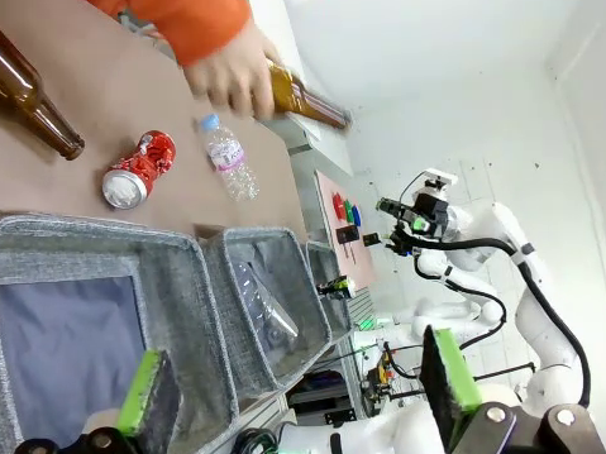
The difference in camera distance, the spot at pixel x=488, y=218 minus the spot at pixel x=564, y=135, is -81 inches.
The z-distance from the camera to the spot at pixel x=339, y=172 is 117 inches.
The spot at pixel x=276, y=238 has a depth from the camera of 33 inches.
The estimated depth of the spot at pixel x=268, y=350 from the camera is 30 inches.
